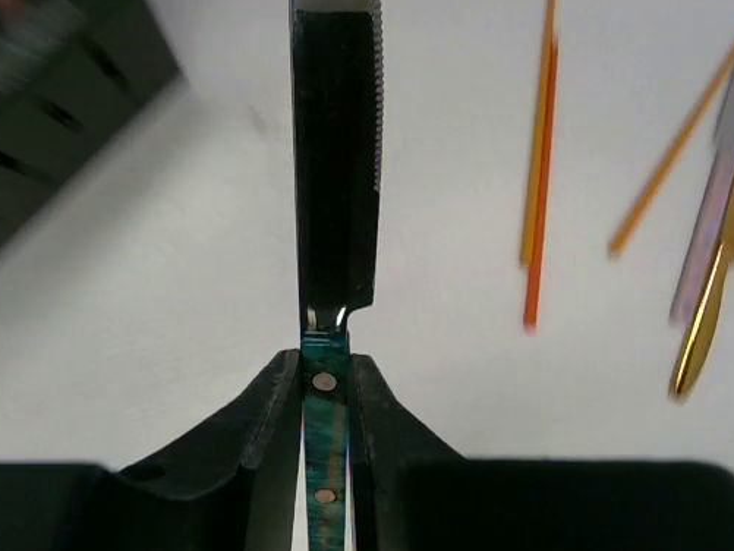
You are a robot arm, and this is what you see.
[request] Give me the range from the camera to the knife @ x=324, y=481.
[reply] about 15.0 cm
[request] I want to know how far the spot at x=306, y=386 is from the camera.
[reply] about 13.8 cm
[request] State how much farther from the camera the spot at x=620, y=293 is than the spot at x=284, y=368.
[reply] about 24.7 cm
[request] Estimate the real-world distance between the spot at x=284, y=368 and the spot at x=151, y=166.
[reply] about 24.6 cm
